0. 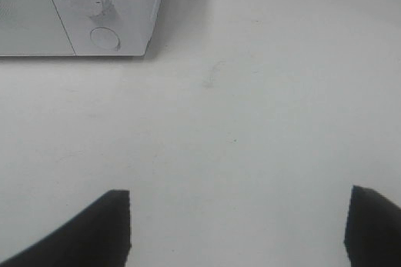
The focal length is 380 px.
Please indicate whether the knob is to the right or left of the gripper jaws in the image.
Left
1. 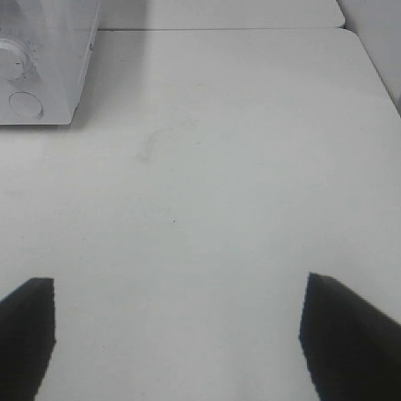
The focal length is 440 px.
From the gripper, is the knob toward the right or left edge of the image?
Left
